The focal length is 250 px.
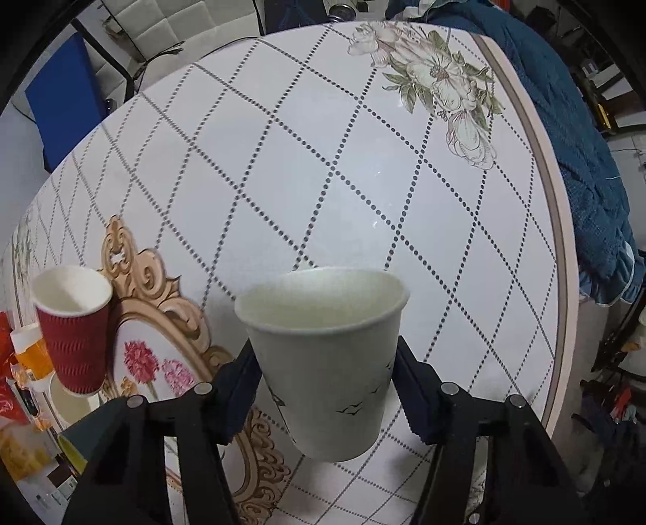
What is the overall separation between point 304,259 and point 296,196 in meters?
0.045

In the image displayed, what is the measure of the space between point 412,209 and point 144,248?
214 mm

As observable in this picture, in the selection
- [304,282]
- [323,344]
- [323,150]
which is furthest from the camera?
[323,150]

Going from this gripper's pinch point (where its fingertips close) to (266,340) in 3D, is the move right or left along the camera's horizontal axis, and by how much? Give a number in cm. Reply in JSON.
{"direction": "left", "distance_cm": 1.9}

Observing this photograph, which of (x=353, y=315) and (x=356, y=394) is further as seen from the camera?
(x=353, y=315)

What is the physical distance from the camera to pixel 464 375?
17.3 cm

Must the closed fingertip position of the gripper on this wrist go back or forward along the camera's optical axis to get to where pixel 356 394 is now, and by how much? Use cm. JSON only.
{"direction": "back", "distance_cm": 4.6}

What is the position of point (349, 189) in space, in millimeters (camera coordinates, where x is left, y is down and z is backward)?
(-17, -58, -164)

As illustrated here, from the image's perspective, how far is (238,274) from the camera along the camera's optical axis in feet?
0.552

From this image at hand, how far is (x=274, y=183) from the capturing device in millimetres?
164

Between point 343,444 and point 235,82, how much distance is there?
266 mm

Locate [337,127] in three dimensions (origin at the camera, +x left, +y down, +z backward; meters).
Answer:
(-0.009, -0.108, -0.161)

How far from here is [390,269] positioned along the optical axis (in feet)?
0.551

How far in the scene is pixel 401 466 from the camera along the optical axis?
18.0 centimetres

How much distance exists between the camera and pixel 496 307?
16.9cm

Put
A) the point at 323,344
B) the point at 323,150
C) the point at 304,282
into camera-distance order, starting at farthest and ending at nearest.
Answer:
1. the point at 323,150
2. the point at 304,282
3. the point at 323,344

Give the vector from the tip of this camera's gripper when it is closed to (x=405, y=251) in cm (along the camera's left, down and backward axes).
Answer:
(-5.6, -5.0, -3.6)

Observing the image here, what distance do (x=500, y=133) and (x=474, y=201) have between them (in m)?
0.088

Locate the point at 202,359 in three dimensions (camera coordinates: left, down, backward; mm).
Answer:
(98, 68, -173)

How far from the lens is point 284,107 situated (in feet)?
0.523

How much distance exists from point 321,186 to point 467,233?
0.115m

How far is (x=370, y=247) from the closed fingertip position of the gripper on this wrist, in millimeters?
71

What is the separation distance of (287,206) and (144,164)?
0.472ft

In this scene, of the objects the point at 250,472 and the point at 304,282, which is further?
the point at 250,472

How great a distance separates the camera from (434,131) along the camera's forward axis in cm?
16.1

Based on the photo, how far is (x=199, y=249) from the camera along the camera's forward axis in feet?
0.548

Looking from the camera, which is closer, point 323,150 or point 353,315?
point 353,315
